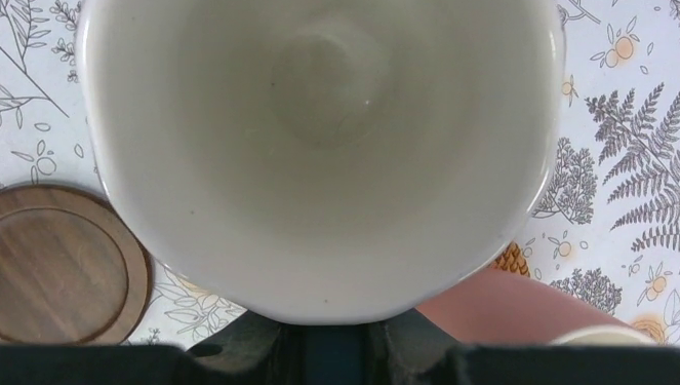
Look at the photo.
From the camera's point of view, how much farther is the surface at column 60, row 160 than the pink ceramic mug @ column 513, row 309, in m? That's about 0.028 m.
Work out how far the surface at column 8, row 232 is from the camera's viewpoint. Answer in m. About 0.199 m from the camera.
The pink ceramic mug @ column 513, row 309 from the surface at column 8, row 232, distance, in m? Roughly 0.224 m in a straight line.
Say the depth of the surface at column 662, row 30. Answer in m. The camera is 0.264 m from the surface at column 662, row 30.
